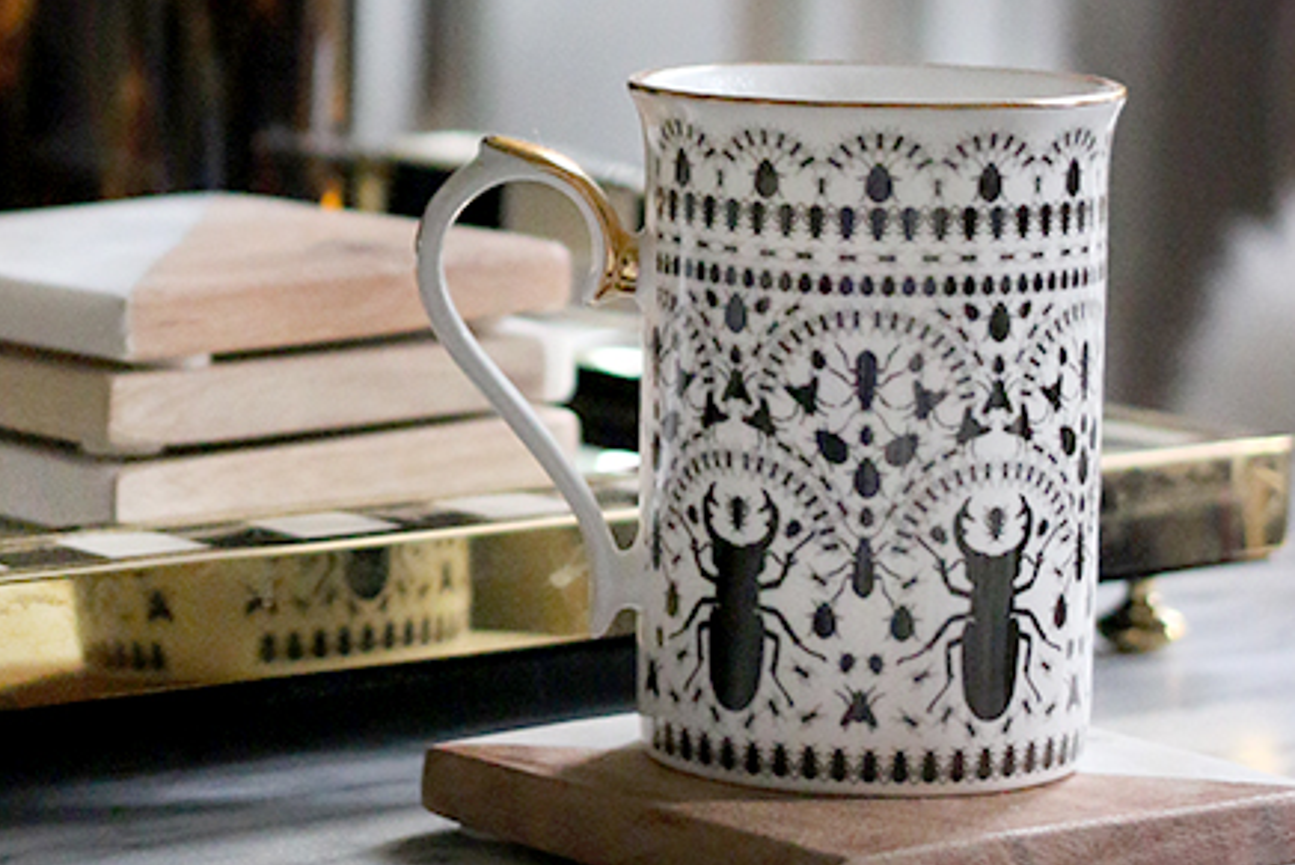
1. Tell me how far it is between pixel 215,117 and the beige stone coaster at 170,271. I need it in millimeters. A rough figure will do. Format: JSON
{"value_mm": 206}
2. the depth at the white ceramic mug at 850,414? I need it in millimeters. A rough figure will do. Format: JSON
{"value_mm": 826}
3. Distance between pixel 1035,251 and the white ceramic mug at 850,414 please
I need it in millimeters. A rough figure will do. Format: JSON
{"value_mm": 37}
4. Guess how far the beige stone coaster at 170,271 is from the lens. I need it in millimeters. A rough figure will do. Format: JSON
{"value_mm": 944}
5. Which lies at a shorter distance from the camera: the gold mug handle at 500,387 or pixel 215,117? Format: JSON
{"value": "gold mug handle at 500,387"}
